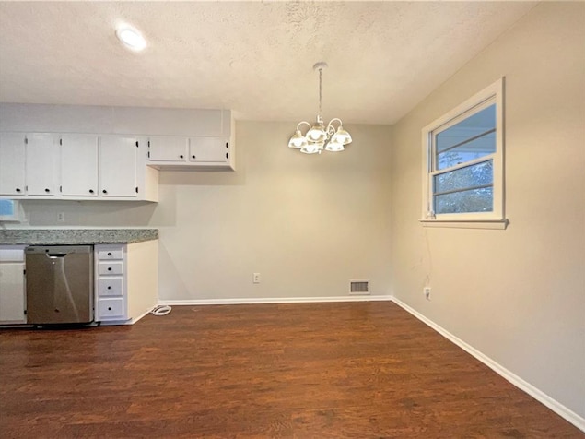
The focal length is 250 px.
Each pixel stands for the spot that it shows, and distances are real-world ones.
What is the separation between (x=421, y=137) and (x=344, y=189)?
1.10 m

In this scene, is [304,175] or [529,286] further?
[304,175]

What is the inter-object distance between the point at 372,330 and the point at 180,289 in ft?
8.01

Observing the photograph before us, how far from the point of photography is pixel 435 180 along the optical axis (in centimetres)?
266

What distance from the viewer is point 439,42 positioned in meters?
1.84

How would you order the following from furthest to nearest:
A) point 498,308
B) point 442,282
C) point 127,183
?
point 127,183 → point 442,282 → point 498,308

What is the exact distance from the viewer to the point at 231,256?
11.0 ft

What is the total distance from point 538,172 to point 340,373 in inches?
73.3

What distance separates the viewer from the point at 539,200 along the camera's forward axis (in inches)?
59.7

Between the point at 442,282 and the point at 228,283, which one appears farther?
the point at 228,283

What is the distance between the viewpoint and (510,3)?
4.99ft

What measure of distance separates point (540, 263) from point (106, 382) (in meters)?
2.96

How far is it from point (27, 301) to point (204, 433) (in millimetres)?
2569

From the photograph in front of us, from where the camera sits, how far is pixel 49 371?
1854mm

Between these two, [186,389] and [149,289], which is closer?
[186,389]

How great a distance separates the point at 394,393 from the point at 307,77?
2577 mm

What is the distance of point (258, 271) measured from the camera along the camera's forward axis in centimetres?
337

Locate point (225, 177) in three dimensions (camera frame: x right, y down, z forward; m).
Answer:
(-0.90, -0.56, 3.33)

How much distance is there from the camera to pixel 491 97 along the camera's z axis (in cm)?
188

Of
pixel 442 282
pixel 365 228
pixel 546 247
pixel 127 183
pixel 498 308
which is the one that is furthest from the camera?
pixel 365 228

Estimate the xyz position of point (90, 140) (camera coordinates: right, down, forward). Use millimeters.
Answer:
(-2325, -908, 2856)

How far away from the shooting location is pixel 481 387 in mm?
1653

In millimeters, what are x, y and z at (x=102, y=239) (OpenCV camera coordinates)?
(-2344, 245, 3062)
